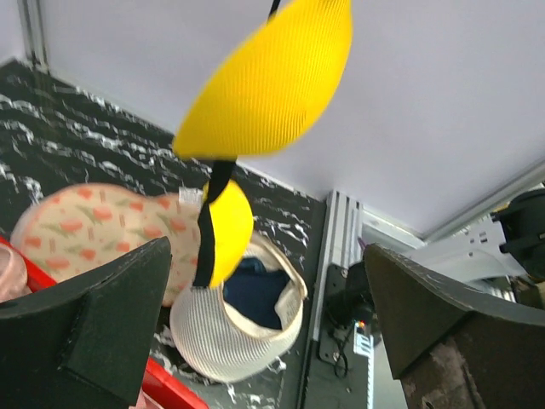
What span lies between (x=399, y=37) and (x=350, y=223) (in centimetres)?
40.9

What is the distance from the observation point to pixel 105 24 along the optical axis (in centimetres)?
63.4

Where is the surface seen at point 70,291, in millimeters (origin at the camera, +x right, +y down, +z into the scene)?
(-53, 22, 86)

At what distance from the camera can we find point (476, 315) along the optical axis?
0.072 meters

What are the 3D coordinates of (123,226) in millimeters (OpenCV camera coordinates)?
(-238, 30, 526)

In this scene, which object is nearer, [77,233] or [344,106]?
[77,233]

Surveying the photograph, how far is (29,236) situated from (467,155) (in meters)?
0.798

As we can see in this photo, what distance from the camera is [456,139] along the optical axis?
0.666m

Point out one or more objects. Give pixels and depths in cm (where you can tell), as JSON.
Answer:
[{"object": "bag", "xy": [230, 332], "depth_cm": 43.1}, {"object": "cups", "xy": [272, 81]}]

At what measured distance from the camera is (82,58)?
2.293 ft

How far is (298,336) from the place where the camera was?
0.593 meters

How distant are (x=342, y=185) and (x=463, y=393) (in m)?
0.767

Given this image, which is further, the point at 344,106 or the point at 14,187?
the point at 344,106

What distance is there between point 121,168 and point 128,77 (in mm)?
223

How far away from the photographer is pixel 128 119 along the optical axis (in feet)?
2.290

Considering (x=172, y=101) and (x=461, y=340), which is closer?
(x=461, y=340)

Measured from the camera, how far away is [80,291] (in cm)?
8.5

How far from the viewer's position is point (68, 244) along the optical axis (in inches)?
19.24
